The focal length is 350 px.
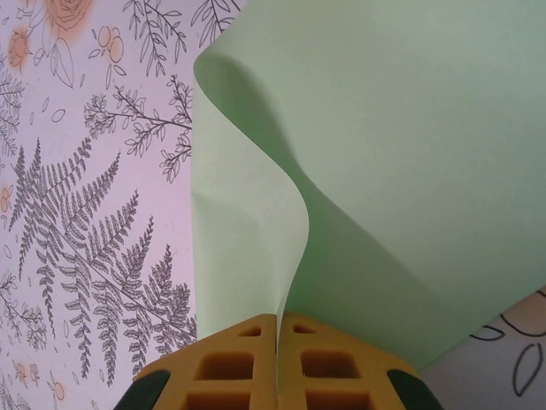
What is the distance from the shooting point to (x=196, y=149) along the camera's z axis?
0.111 m

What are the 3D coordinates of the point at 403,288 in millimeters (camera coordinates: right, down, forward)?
(29, 18, 77)

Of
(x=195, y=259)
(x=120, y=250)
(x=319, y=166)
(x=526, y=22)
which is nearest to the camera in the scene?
(x=526, y=22)

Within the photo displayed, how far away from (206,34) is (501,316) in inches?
4.24

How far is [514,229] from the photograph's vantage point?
0.065 m

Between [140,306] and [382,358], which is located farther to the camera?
[140,306]

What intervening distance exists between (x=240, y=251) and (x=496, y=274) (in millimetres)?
64

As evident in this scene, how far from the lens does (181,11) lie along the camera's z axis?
0.113m

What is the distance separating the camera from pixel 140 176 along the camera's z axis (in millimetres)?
129

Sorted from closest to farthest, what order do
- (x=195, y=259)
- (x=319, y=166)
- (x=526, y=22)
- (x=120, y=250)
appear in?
1. (x=526, y=22)
2. (x=319, y=166)
3. (x=195, y=259)
4. (x=120, y=250)

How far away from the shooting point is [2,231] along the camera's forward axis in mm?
200

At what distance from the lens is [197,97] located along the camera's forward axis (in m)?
0.111

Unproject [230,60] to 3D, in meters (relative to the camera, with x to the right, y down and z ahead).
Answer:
(-0.012, -0.042, 0.102)

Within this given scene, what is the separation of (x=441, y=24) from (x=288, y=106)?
0.126ft

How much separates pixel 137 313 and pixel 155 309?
1.1cm

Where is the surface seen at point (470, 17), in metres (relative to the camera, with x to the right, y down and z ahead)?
(0.039, -0.037, 0.067)

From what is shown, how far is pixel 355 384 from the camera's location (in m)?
0.060

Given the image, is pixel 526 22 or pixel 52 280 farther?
pixel 52 280

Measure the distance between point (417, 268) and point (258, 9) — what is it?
8.0cm

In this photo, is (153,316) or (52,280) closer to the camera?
(153,316)

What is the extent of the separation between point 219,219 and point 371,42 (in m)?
0.063

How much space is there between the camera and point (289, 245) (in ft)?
0.304

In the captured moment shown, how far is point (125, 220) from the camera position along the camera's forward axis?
5.29 inches
